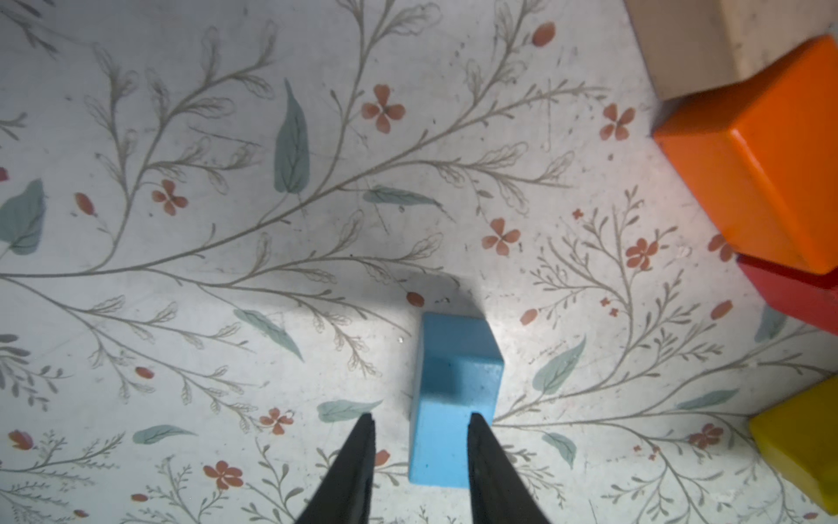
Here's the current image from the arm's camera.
<question>Given the gripper's current pointing direction, how far ahead of the fingertips is the orange brick at (749, 139)?</question>
<answer>2.2 centimetres</answer>
<question>Left of the end effector or right of it, where's the orange brick at (749, 139)?</question>
<answer>Right</answer>
